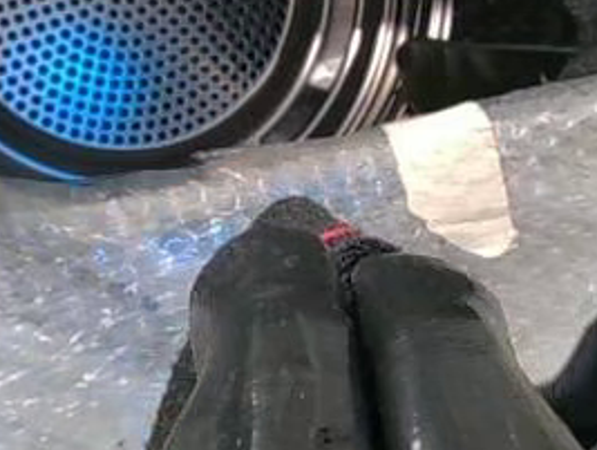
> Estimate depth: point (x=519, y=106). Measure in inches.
11.7
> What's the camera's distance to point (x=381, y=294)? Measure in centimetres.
7.5
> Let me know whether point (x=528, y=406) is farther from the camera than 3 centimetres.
yes
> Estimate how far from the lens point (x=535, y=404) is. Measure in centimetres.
6.6
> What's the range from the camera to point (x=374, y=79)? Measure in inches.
31.7
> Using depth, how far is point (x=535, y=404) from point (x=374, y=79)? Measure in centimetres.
75.4
